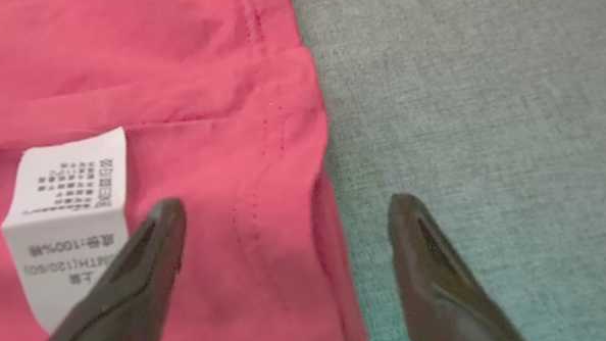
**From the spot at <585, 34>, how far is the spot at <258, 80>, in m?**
0.103 m

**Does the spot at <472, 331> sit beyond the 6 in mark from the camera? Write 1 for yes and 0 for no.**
0

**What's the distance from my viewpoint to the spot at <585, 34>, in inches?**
6.2 in

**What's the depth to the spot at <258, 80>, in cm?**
14.0 cm

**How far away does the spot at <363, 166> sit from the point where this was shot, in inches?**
5.6 in

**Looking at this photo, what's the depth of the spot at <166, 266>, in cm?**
9.2 cm

